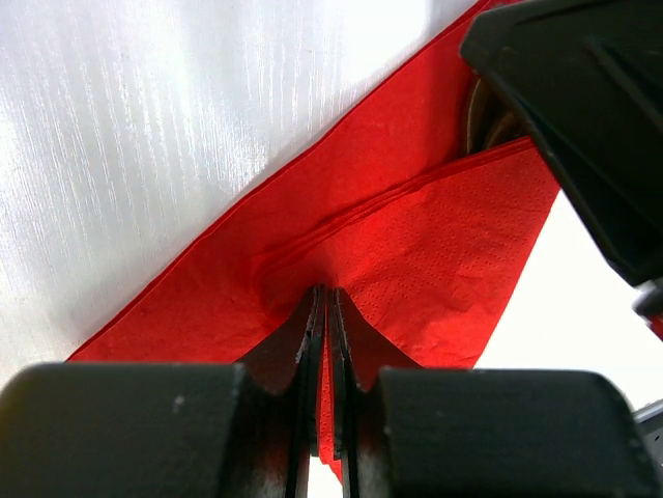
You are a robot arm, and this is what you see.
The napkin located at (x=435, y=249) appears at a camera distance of 0.16 m.
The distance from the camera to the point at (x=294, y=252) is 0.14 m.
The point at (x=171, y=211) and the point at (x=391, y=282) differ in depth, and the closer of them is the point at (x=171, y=211).
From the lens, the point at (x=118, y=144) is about 0.11 m away.
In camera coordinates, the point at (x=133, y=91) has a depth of 0.10 m.
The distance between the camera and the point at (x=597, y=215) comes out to 0.10 m.
